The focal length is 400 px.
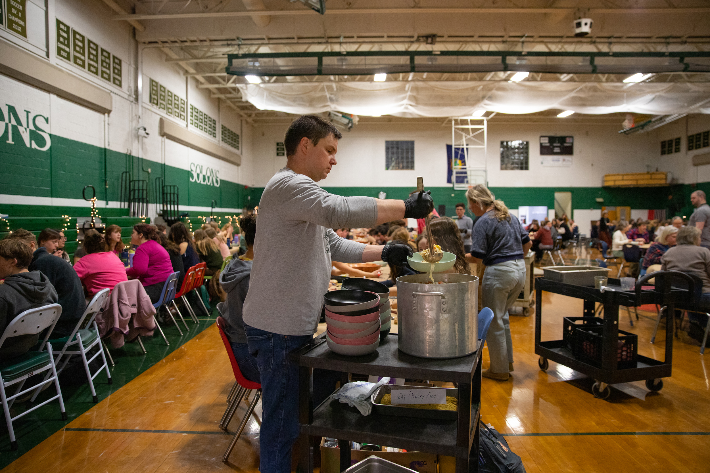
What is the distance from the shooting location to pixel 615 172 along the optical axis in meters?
19.2

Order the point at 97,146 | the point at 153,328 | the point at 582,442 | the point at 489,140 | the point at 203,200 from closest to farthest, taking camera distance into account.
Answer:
the point at 582,442, the point at 153,328, the point at 97,146, the point at 203,200, the point at 489,140

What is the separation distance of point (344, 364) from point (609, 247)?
15553mm

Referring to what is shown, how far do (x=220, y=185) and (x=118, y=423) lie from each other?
1348 cm

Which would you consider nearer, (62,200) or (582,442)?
(582,442)

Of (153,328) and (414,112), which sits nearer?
(153,328)

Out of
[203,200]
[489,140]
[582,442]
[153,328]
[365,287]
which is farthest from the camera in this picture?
[489,140]

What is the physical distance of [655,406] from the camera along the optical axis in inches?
126

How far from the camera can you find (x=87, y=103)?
7.86 m

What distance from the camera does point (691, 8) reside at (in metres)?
8.63

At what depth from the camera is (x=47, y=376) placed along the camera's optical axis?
338cm

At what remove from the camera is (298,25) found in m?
9.42

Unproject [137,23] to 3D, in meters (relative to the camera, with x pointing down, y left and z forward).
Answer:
(-4.87, 4.98, 9.25)

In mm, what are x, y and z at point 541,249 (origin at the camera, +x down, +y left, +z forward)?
(366, -5223, 11336)

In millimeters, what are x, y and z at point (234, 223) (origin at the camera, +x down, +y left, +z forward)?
(-494, 4544, 15289)

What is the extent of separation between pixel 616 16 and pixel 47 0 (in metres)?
11.5

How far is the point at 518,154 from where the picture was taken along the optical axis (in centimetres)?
1895

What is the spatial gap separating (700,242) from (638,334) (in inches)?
76.3

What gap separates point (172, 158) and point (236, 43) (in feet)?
12.2

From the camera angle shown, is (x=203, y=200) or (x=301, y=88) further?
(x=203, y=200)

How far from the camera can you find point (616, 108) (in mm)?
8727

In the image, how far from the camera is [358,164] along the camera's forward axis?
18984mm

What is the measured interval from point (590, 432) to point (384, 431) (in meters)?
2.19
